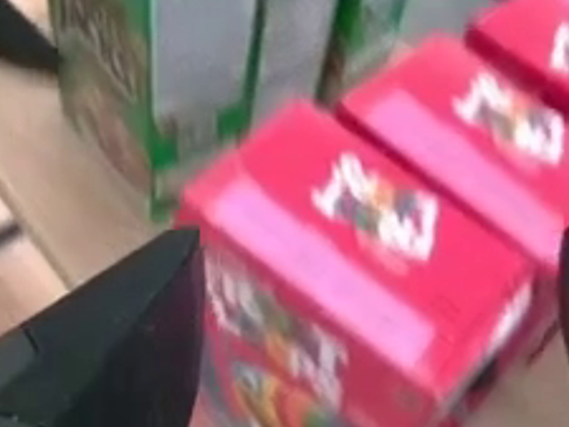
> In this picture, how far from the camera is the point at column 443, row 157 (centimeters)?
19.5cm
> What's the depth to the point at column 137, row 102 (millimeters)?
273mm
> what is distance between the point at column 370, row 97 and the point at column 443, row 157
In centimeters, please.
2.5cm
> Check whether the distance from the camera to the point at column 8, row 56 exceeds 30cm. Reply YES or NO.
NO
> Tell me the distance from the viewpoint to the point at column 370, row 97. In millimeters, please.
204mm
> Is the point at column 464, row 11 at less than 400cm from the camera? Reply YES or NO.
YES
